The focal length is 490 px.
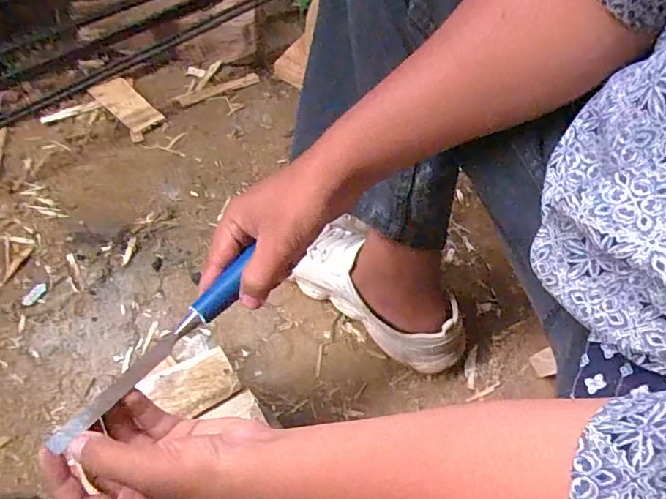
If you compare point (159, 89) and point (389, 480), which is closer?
point (389, 480)

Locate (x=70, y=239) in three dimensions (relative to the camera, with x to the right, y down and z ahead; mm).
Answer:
(-362, -14, 671)

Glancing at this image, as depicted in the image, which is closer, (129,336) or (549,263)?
(549,263)

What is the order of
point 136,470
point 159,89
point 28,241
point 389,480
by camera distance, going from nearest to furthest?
point 389,480
point 136,470
point 28,241
point 159,89

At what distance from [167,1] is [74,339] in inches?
20.77

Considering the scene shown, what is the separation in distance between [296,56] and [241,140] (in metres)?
0.171

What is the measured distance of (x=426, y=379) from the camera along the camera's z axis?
23.29 inches

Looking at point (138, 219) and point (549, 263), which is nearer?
point (549, 263)

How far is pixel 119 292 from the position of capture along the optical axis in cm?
63.7

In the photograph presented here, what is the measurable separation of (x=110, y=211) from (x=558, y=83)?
0.602 metres

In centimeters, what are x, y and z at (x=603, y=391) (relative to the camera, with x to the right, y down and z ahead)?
(15.5, 8.1, 27.8)

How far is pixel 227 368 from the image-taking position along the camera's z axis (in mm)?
467

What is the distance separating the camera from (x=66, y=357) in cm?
60.1

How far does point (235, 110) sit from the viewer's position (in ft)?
2.578

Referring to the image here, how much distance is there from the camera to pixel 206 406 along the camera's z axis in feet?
1.451

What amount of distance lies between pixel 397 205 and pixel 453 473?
280 millimetres

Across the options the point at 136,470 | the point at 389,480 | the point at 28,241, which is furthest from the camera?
the point at 28,241

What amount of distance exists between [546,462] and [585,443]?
0.018m

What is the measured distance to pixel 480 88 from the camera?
316 millimetres

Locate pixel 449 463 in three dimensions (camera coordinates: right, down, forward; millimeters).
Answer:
(57, 104, 237)

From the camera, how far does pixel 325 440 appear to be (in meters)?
0.296

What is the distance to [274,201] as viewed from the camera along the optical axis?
356mm

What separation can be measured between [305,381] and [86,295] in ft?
1.013
